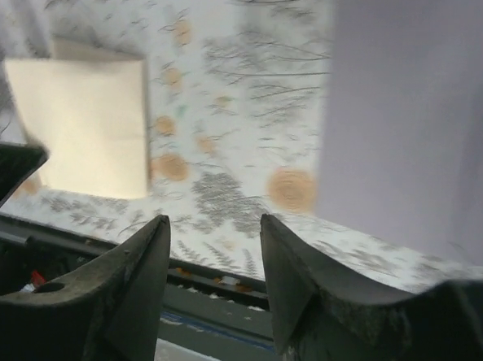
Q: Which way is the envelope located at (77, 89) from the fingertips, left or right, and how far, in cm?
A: 11.2 centimeters left
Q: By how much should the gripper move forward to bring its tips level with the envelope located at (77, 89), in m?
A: roughly 0.156 meters
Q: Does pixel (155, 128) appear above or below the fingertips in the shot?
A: above
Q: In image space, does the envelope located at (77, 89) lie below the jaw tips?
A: no
